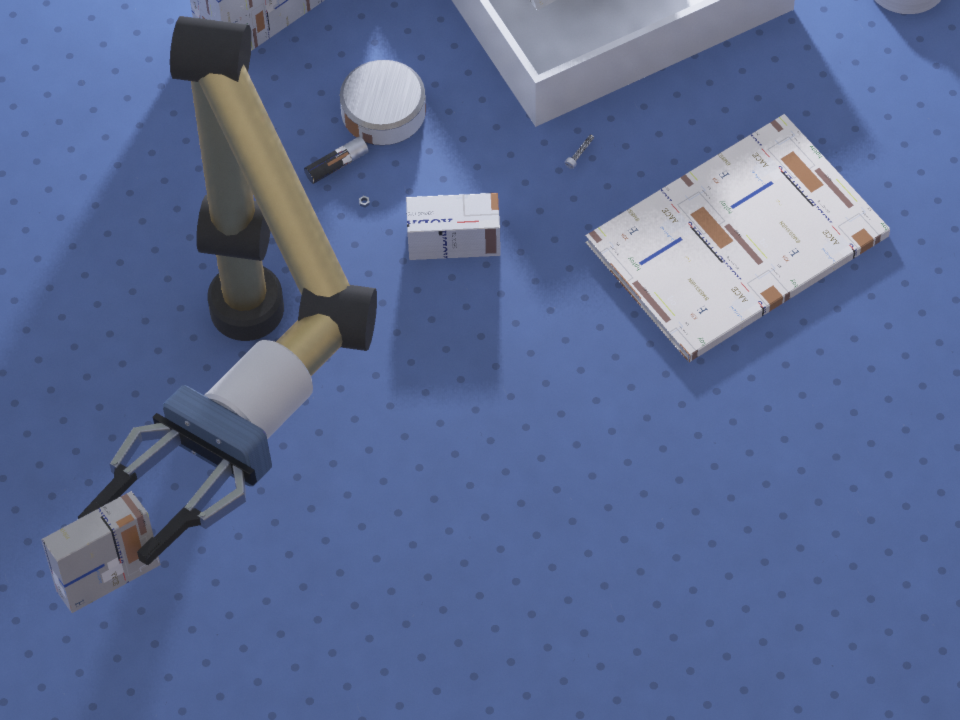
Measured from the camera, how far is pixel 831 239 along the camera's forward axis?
307.1 cm

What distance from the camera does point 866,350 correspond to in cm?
302.3

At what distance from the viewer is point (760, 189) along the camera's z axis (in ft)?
10.176

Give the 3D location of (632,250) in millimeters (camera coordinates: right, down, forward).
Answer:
(148, -106, 3069)

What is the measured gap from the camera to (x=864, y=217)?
3083 mm

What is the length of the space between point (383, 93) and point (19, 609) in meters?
0.638

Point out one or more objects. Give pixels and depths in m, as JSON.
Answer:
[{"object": "box", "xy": [453, 226], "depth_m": 3.041}, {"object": "battery", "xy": [336, 160], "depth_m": 3.124}]

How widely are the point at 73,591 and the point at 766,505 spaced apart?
0.706m

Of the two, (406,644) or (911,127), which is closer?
(406,644)

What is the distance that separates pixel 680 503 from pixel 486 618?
21.5 cm

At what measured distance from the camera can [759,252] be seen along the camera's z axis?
10.055ft

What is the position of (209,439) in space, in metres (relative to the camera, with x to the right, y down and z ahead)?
(-0.224, 0.066, 2.627)

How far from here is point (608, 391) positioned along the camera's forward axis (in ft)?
9.860

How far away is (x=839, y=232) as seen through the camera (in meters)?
3.075

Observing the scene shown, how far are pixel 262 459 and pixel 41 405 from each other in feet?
1.476

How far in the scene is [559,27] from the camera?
3218mm
